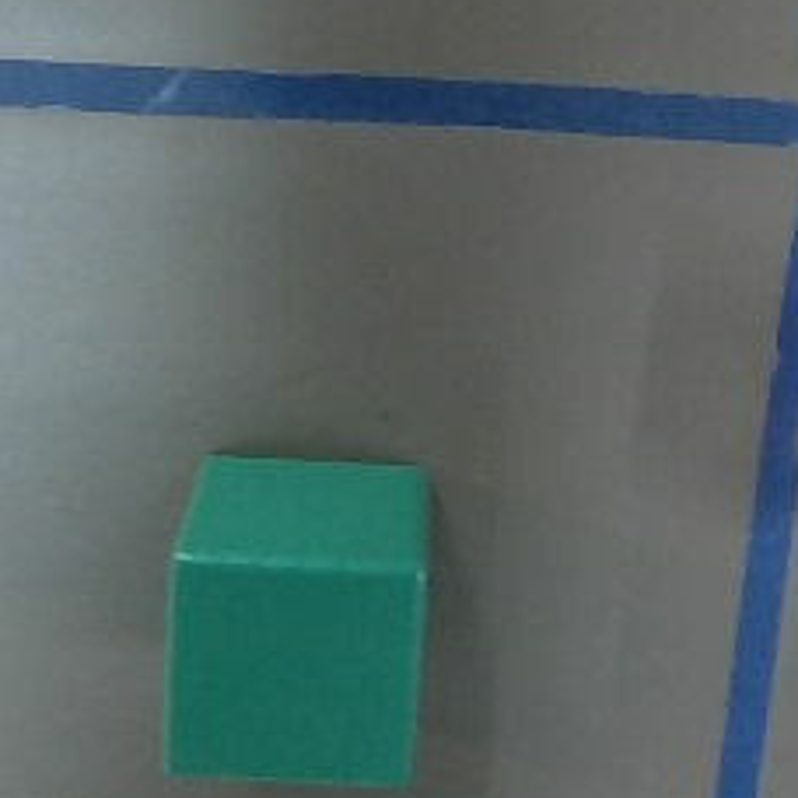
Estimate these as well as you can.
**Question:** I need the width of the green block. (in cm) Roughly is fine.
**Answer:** 5

